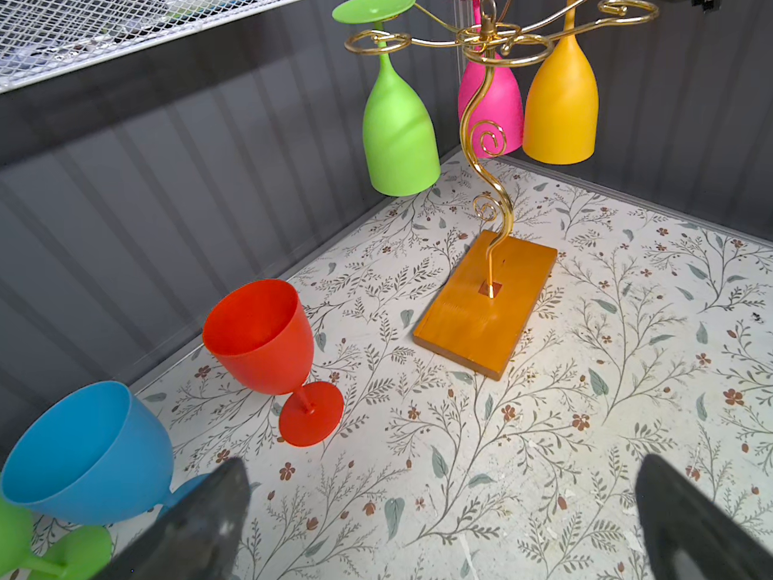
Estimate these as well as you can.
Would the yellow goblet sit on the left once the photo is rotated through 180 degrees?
yes

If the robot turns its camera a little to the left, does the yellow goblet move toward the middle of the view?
no

